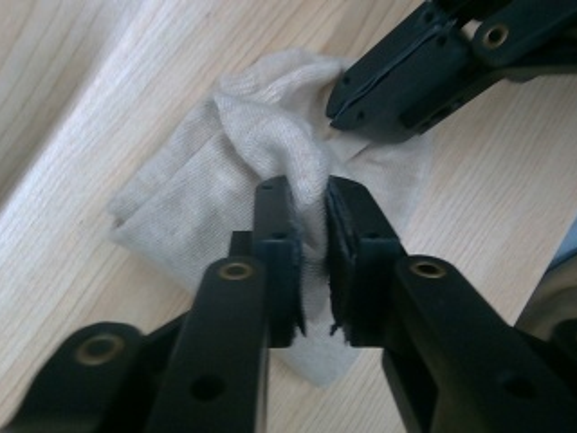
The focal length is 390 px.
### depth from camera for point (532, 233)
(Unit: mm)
Around 156 mm.

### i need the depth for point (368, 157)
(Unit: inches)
Around 4.8 in.

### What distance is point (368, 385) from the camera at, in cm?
Around 14.3 cm.

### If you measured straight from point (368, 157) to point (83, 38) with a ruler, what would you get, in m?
Around 0.099 m.

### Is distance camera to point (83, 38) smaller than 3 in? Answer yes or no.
No.

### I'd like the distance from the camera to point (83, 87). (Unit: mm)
Around 124 mm.

